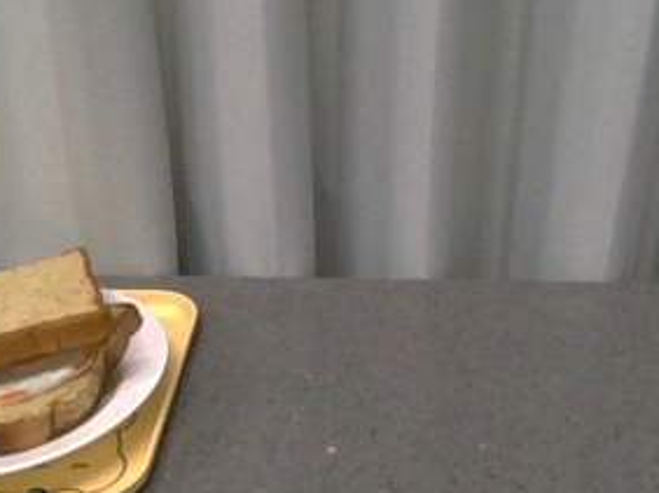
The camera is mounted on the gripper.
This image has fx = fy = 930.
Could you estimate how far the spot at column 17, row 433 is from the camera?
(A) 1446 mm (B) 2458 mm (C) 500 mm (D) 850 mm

C

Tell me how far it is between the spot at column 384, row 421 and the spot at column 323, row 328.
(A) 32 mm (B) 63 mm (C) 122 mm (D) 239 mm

C

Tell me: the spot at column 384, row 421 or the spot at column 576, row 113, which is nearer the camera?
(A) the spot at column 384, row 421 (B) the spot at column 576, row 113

A

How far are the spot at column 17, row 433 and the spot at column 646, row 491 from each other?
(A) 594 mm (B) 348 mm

B

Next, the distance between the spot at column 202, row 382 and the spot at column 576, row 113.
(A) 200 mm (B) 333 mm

B

